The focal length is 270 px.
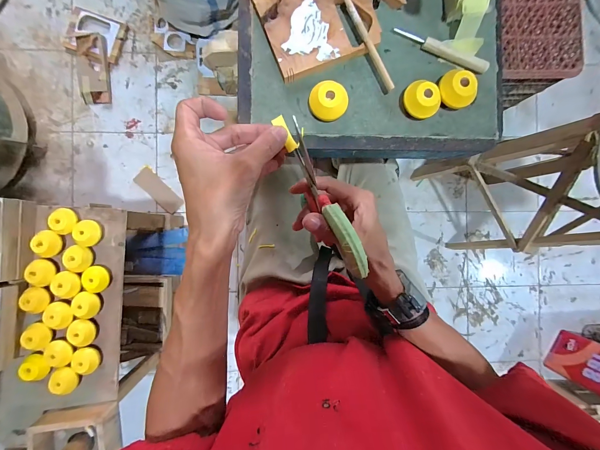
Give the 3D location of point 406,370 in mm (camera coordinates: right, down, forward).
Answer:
(104, 142, 265)

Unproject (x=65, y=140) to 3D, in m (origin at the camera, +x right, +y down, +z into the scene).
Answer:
(-0.856, -0.308, 0.991)

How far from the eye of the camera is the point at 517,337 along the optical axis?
1050 mm

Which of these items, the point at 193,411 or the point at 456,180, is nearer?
the point at 193,411

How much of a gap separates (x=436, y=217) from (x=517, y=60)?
530 mm

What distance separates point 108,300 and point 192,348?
39.5cm

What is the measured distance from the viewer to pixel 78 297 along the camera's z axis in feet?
1.651

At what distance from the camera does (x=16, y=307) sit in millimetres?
486

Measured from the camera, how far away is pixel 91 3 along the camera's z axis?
38.77 inches

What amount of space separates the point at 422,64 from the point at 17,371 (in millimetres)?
842

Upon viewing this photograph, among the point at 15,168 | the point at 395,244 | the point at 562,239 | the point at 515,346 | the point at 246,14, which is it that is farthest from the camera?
the point at 515,346

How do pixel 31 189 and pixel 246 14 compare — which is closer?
pixel 246 14

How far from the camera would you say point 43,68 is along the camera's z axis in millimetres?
980

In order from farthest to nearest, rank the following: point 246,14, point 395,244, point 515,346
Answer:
point 515,346 > point 395,244 > point 246,14

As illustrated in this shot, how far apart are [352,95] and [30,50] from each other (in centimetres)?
129.1

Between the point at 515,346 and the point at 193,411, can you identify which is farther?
the point at 515,346

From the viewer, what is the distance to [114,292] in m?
0.522

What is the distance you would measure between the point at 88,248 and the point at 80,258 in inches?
0.87

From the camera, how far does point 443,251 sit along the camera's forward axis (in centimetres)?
105.5

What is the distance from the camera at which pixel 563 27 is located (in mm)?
771

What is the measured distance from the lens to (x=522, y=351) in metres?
1.040

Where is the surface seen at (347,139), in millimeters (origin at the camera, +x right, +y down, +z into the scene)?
(64, -116, 369)

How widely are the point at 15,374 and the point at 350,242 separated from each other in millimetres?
686
